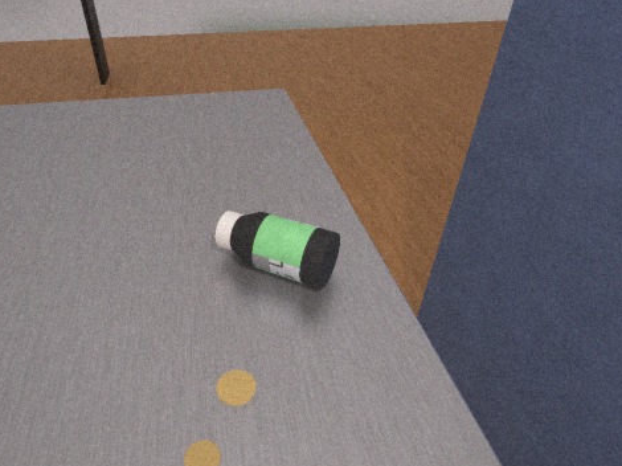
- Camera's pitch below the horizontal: 36°
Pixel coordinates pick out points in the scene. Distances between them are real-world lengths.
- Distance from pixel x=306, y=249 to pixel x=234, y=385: 10 centimeters
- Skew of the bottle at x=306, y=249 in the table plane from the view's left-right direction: 23°
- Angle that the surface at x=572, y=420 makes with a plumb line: 0°
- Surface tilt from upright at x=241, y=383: 90°
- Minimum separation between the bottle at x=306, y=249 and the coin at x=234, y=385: 8 centimeters
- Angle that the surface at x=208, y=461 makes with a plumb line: 90°
